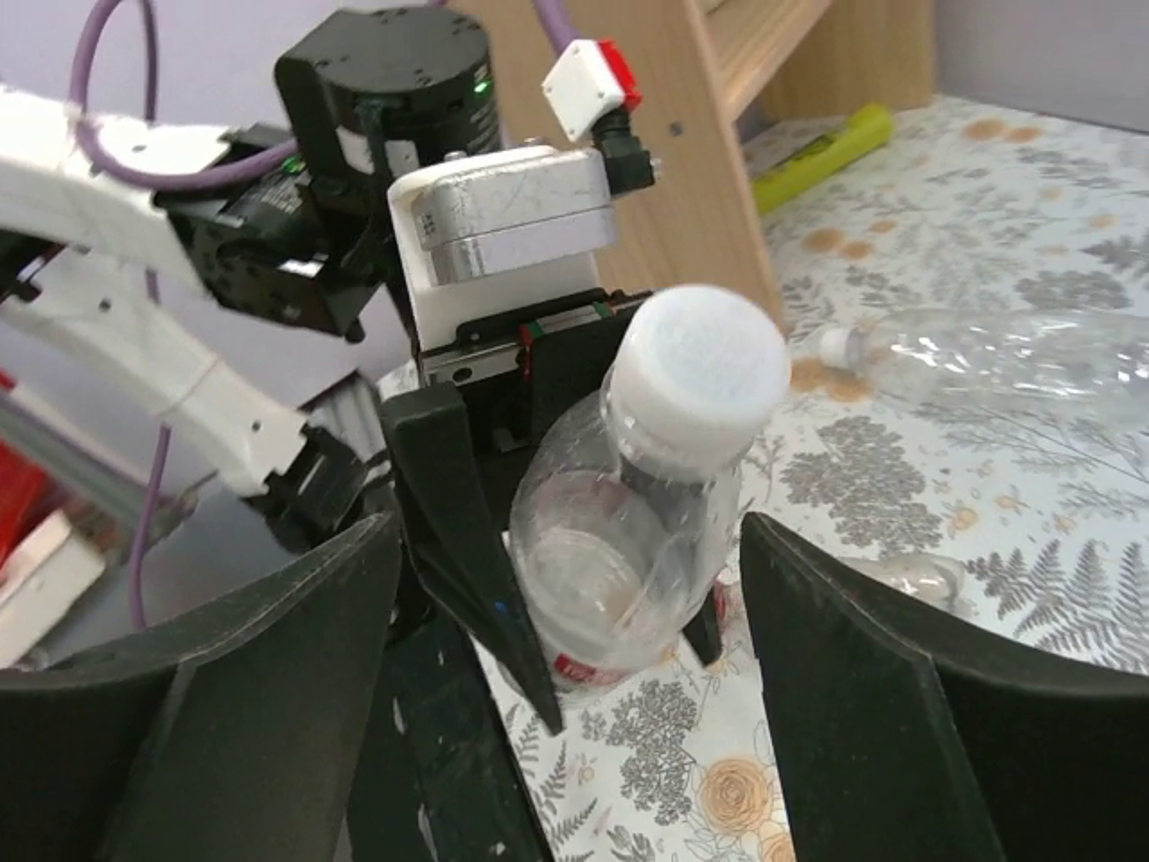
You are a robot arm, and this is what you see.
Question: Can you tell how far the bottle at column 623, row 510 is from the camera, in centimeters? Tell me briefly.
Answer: About 17.5 cm from the camera.

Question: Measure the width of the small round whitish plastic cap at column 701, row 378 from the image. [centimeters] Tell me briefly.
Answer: 3.1 cm, roughly.

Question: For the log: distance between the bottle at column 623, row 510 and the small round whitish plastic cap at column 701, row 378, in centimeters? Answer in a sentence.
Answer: The distance is about 5.4 cm.

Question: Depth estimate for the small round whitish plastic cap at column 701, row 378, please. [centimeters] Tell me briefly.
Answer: Estimated at 13.0 cm.

